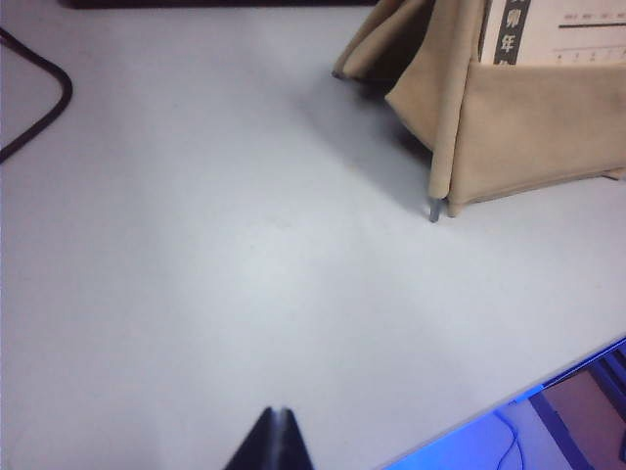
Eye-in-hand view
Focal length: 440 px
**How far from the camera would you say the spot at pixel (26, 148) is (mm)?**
Around 214 mm.

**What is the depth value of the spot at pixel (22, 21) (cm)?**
Approximately 26.9 cm.

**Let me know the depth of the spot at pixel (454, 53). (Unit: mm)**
The camera is 206 mm from the spot at pixel (454, 53).

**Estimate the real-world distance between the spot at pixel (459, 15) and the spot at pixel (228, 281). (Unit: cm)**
The distance is about 15.8 cm.

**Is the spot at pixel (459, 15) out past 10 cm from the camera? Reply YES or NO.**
YES

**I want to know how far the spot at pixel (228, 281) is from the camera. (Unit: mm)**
It's about 197 mm away.

